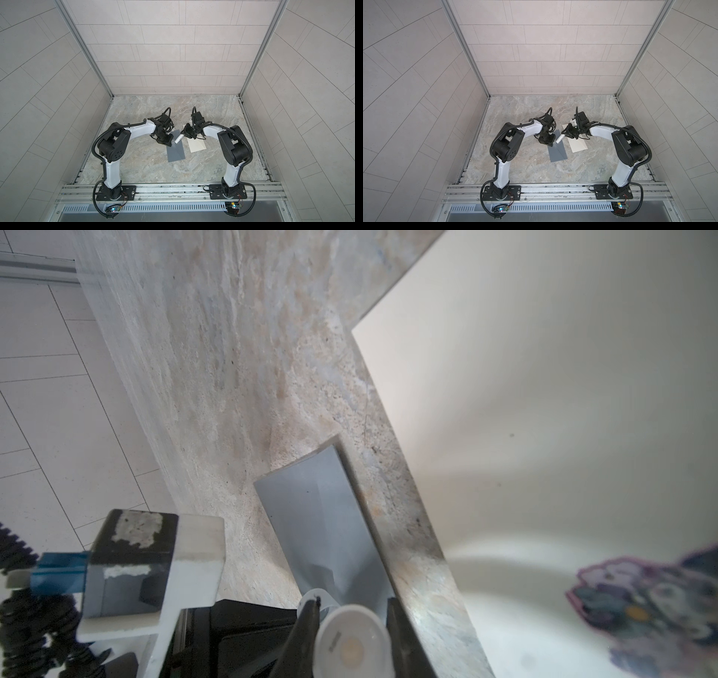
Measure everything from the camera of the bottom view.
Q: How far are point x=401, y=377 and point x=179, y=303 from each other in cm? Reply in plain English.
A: Point x=401, y=377 and point x=179, y=303 are 20.5 cm apart.
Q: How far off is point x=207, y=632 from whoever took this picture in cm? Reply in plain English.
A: The distance from the camera to point x=207, y=632 is 14.4 cm.
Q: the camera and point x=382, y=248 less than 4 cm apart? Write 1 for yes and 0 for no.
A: 0
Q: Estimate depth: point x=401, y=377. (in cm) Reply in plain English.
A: Point x=401, y=377 is at a depth of 8.4 cm.
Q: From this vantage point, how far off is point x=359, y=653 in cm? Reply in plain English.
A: The range from the camera to point x=359, y=653 is 8.3 cm.
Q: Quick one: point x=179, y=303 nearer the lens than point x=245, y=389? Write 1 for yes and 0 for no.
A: 0
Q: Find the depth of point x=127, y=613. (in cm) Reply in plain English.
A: In camera coordinates, point x=127, y=613 has a depth of 9.7 cm.
